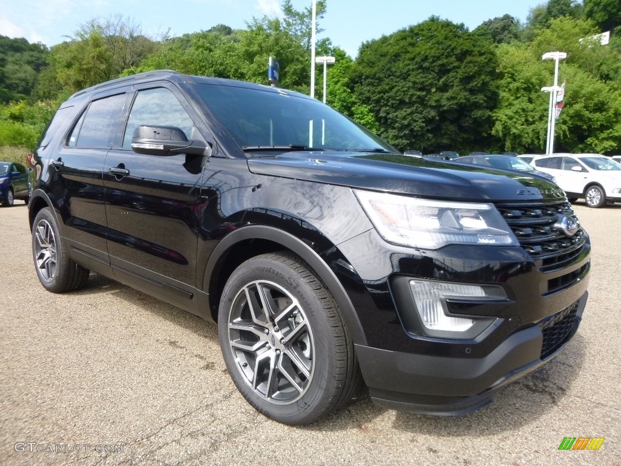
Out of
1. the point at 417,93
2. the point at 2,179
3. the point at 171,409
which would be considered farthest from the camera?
the point at 417,93

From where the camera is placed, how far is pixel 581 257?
2408 millimetres

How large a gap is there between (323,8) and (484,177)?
127ft

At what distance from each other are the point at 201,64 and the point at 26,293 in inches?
1505

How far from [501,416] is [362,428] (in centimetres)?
73

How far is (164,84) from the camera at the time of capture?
313 cm

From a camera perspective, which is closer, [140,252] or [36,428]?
[36,428]

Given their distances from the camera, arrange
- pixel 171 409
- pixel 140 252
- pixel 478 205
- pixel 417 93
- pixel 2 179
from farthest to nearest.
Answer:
pixel 417 93 > pixel 2 179 > pixel 140 252 > pixel 171 409 > pixel 478 205

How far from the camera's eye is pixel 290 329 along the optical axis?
2299mm

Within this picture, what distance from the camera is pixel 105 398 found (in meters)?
2.56

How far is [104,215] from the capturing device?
3.45 metres

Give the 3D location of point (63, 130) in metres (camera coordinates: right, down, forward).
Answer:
(-2.21, -0.92, 4.29)

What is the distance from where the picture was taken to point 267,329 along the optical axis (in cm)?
239

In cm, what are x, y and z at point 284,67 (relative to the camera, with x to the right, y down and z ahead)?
(-208, -1335, 3872)

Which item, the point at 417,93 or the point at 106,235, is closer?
the point at 106,235

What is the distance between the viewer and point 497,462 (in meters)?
2.06

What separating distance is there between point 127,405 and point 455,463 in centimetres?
163

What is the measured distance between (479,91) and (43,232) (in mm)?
39756

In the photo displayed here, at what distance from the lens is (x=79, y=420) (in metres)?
2.35

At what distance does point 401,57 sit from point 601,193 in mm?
29865

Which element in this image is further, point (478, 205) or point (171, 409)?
point (171, 409)

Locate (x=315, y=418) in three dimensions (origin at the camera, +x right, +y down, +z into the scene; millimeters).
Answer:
(21, 843, 2182)

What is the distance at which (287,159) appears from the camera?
2.53m
